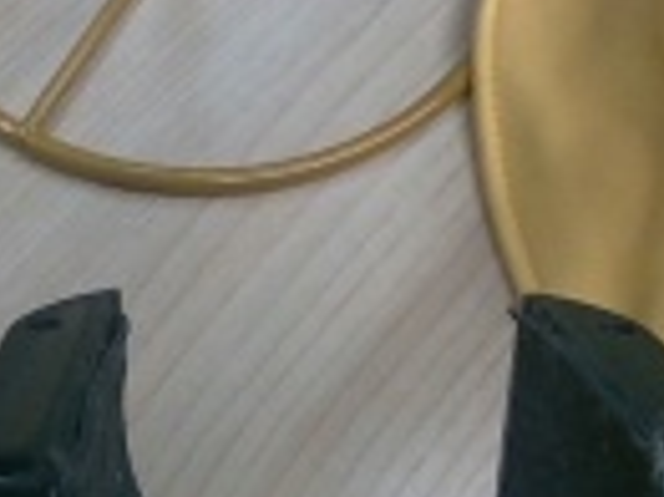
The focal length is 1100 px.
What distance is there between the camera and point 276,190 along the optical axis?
0.781 ft

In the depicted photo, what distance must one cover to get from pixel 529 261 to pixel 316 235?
0.145 ft

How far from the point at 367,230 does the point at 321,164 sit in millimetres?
17

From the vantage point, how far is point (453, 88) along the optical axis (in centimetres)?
25.1

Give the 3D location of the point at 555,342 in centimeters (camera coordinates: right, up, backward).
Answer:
(1.9, -0.8, -9.7)

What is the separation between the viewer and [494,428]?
0.224 metres

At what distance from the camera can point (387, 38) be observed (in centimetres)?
25.7

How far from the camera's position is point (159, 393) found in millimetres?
217

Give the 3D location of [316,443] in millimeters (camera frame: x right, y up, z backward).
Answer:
(-3, -39, -217)

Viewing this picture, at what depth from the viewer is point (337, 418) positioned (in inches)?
8.65

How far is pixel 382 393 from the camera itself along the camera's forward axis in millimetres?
223

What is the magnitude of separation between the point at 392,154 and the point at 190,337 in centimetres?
6.1

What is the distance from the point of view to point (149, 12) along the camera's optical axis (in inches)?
9.92

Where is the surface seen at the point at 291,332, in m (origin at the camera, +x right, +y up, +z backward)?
(-0.009, -0.017, -0.226)

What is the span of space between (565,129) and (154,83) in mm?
88

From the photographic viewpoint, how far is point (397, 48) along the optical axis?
0.257 meters
